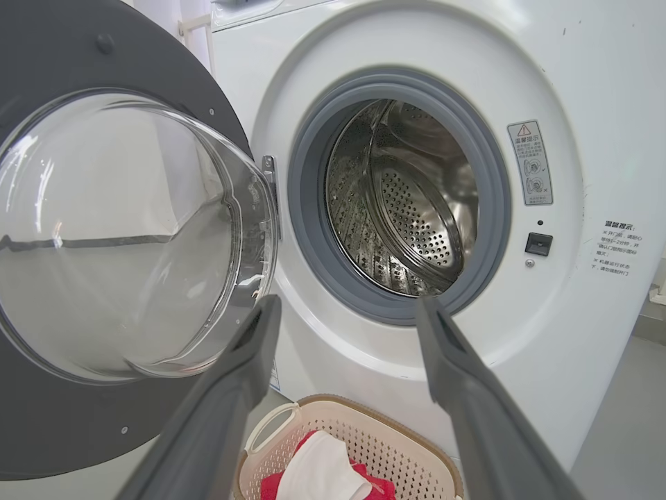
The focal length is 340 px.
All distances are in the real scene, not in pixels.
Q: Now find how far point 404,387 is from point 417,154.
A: about 0.533 metres
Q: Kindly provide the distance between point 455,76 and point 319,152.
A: about 0.246 metres
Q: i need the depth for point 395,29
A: about 0.395 metres
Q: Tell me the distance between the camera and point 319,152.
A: about 0.561 metres
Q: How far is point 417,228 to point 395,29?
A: about 0.521 metres
